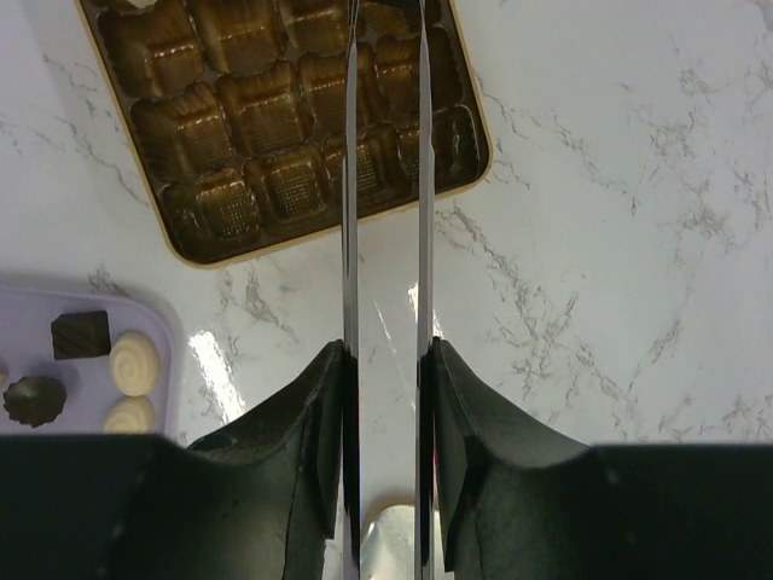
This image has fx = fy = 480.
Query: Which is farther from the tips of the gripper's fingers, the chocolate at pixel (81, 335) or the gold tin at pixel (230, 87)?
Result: chocolate
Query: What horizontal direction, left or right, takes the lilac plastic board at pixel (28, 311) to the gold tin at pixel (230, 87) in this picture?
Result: right
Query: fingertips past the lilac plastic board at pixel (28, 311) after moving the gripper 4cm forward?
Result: No.
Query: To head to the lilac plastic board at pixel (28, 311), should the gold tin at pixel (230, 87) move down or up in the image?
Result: down
